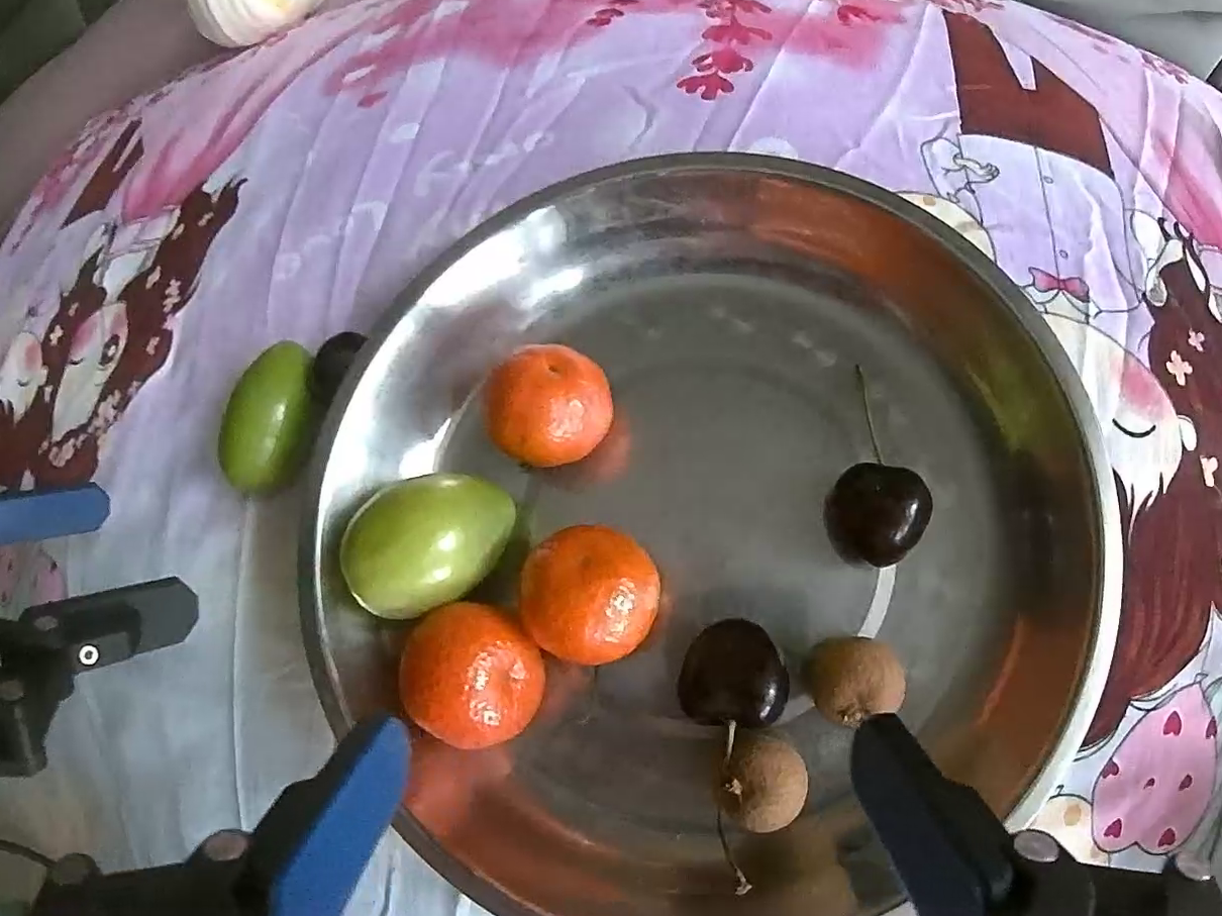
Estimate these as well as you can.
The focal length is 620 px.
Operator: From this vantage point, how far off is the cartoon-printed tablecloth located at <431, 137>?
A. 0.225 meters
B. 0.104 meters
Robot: A
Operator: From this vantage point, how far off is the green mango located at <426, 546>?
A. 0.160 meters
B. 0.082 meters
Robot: A
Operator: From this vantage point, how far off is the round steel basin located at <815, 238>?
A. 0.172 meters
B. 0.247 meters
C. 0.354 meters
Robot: A
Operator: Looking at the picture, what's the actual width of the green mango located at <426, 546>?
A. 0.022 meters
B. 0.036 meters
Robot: B
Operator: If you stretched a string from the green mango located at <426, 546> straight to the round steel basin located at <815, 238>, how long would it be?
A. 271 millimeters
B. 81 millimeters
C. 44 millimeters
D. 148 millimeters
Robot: D
